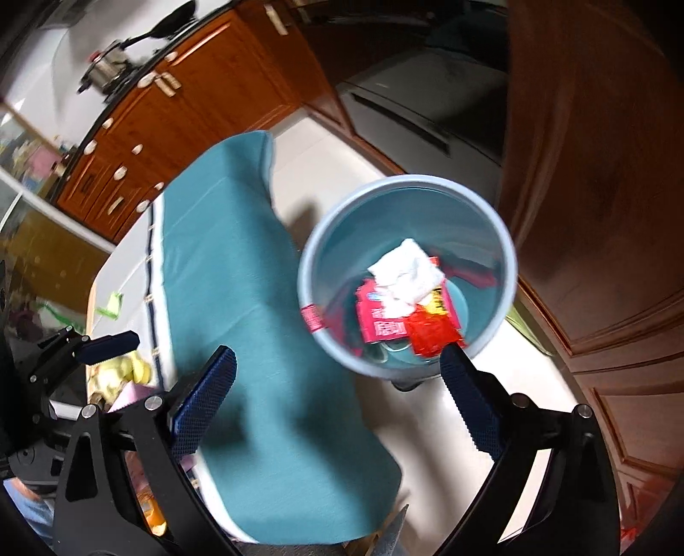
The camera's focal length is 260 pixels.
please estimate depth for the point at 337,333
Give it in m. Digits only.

0.280

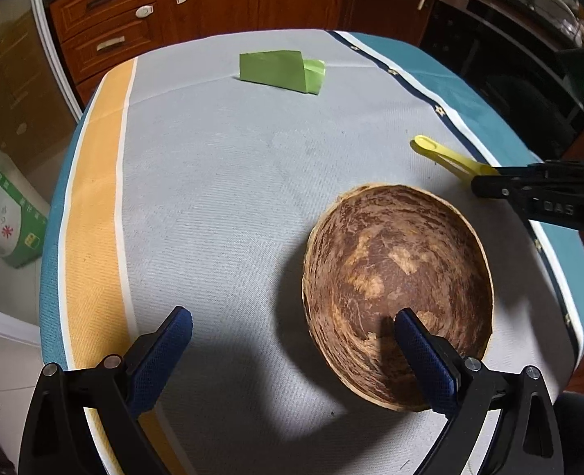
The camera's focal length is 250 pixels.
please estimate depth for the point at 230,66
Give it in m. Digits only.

0.231

